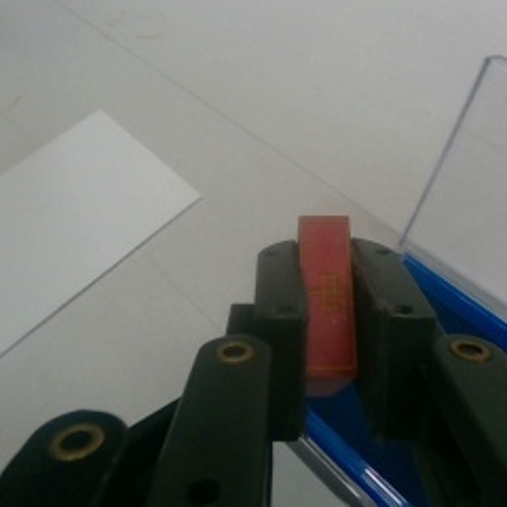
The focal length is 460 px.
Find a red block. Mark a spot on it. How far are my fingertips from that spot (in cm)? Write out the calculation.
Where the fingertips would meet: at (318, 279), depth ≈ 11.2 cm
Red block: at (328, 301), depth ≈ 9.3 cm
Ahead = object depth − fingertip depth = 9.3 − 11.2 = -1.9 cm
Right of the fingertips ≈ 0.1 cm
Down from the fingertips ≈ 0.3 cm
Straight-line distance = √(ahead² + right² + down²) = √((-1.9)² + 0.1² + 0.3²) = 1.9 cm
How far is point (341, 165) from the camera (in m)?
0.246
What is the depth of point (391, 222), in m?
0.223
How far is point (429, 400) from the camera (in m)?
0.073
